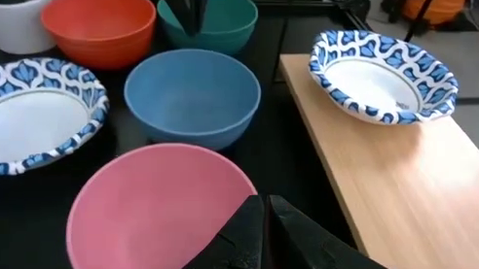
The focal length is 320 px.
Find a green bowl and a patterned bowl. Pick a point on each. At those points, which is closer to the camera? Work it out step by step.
Green bowl: pixel (230, 16), depth ≈ 54.1 cm
Patterned bowl: pixel (392, 86), depth ≈ 43.1 cm
Compare the depths: 43.1 < 54.1
Closer: patterned bowl
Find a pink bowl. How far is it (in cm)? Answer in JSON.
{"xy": [157, 203], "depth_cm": 31.1}
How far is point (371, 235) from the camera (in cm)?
28.7
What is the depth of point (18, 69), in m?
0.398
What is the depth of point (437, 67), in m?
0.406
